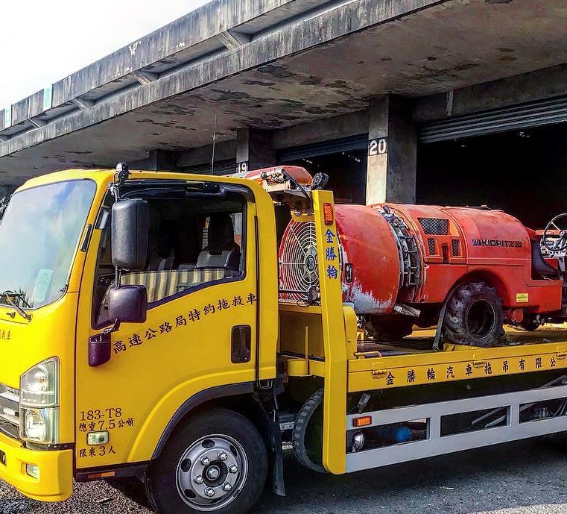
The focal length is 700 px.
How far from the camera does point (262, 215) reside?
184 inches

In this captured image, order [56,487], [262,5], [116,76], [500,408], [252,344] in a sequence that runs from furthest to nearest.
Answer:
[116,76] > [262,5] > [500,408] > [252,344] > [56,487]

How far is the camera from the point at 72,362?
393 centimetres

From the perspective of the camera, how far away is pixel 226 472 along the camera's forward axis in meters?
4.44

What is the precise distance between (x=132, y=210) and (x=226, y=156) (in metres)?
21.6

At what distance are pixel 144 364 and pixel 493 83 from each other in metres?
14.1

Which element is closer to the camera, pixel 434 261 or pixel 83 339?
pixel 83 339

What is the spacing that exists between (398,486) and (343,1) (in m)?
12.4

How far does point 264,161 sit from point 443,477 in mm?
17967

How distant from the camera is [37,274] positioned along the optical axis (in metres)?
4.31

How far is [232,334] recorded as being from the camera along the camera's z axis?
14.7ft

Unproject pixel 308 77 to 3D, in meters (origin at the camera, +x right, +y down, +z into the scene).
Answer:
(0.58, -4.18, 16.39)

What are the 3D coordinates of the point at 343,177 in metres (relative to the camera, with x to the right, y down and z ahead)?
(2.36, -3.15, 27.51)

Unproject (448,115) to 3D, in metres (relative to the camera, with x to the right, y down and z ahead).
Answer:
(4.16, -3.56, 17.37)

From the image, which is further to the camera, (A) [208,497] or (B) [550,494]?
(B) [550,494]

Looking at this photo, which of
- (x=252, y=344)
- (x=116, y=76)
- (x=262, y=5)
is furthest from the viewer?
(x=116, y=76)

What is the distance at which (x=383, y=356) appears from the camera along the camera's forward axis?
5.12 m

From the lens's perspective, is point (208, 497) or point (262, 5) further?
point (262, 5)

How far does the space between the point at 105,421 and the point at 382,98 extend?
15.2 meters

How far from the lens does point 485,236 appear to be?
5.98 meters

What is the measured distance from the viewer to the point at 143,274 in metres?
4.20

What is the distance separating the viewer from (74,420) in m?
3.93

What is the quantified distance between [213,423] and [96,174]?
1.69 meters
